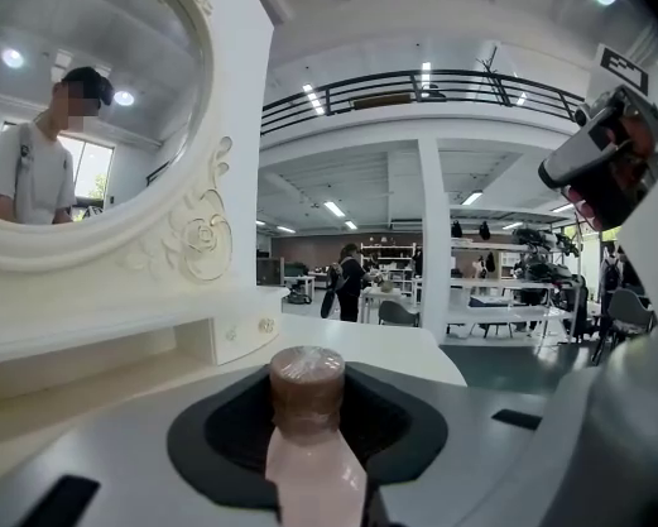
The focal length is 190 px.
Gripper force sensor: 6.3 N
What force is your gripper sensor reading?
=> My gripper force sensor reads 6.3 N.
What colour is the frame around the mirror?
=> The mirror's frame is white.
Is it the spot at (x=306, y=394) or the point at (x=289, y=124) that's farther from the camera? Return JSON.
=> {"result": "point at (x=289, y=124)"}
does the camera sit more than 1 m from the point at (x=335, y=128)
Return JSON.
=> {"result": true}
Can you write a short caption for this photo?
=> A wrist-camera view of an ornate dressing-table mirror in a large workshop-like room with a balcony railing above.
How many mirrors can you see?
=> There is one mirror.
